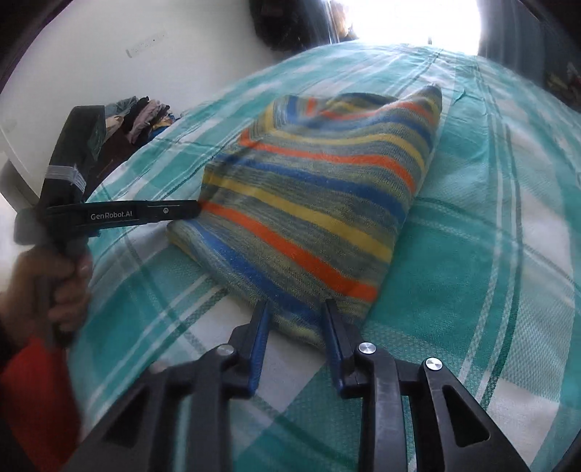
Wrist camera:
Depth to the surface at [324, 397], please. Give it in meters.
0.088 m, roughly.

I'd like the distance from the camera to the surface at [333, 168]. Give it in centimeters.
Depth: 14.2 cm.

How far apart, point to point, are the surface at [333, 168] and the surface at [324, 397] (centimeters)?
Approximately 13.5 cm.

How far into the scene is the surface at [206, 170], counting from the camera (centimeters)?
Looks like 19.9 cm.

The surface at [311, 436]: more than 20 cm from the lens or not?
No.

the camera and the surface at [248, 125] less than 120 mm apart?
No.

